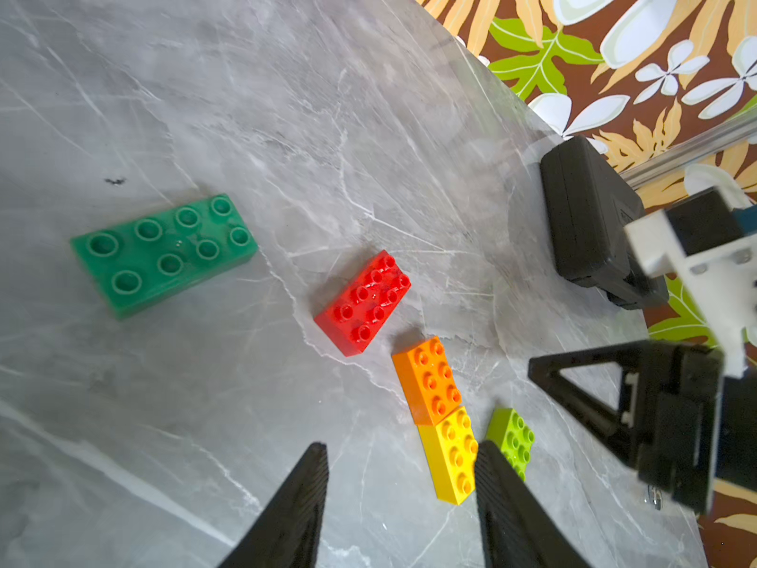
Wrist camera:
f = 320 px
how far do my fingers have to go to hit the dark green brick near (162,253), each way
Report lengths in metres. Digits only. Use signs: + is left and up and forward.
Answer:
(0.105, 0.035, 0.068)
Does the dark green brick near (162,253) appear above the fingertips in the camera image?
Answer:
yes
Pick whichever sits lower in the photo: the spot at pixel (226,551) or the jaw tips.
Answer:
the spot at pixel (226,551)
